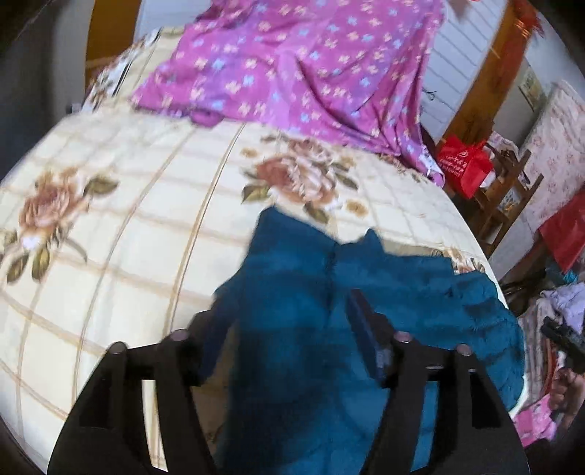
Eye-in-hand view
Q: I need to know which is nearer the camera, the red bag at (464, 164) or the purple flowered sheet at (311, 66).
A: The purple flowered sheet is the nearer one.
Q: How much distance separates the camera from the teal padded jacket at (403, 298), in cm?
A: Around 23.8cm.
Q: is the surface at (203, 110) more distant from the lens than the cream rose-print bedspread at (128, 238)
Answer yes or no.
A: Yes
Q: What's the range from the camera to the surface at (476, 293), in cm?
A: 29.7cm, roughly.
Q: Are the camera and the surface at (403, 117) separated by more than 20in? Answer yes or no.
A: Yes
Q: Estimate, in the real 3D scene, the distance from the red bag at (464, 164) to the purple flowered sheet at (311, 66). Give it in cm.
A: Straight line: 94.0cm.
